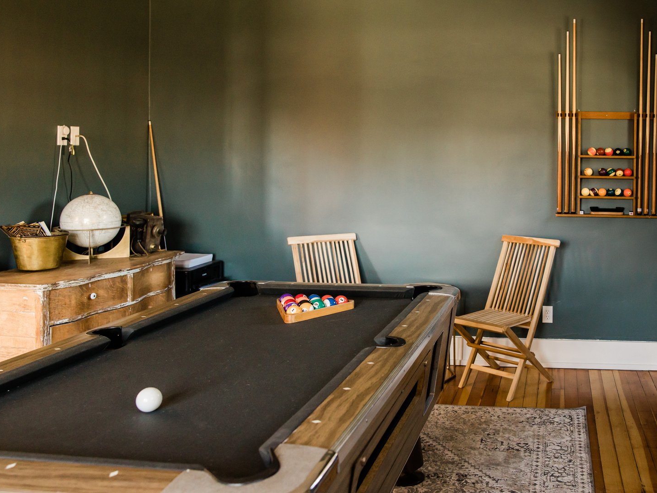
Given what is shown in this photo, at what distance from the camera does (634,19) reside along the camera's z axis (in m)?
3.84

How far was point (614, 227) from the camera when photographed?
3.95 m

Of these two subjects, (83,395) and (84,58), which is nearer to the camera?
(83,395)

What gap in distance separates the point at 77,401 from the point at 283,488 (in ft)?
2.23

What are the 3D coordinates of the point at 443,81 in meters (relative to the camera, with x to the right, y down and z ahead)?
(0.76, -1.09, 4.06)

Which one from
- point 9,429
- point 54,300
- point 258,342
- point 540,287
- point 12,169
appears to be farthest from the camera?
point 540,287

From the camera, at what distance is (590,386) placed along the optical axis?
12.2 ft

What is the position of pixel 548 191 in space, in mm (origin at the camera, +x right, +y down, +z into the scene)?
(1424, -353, 3996)

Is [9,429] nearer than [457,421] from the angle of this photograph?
Yes

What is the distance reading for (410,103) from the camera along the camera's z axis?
4106 mm

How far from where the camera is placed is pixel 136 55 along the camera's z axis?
13.9 ft

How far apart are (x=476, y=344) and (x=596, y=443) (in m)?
1.00

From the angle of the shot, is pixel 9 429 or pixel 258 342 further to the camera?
pixel 258 342

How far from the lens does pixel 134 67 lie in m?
4.21

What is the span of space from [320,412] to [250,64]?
11.4ft

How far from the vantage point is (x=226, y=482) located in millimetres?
974

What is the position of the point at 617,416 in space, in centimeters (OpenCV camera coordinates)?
(152, 89, 325)

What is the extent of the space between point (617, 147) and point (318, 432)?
3.41 meters

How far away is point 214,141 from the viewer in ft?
14.3

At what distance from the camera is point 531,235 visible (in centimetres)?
404

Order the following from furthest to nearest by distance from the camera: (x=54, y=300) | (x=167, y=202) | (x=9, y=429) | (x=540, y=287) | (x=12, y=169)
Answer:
(x=167, y=202), (x=540, y=287), (x=12, y=169), (x=54, y=300), (x=9, y=429)

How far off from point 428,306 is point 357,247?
1998mm

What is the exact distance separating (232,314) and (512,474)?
1.37 metres
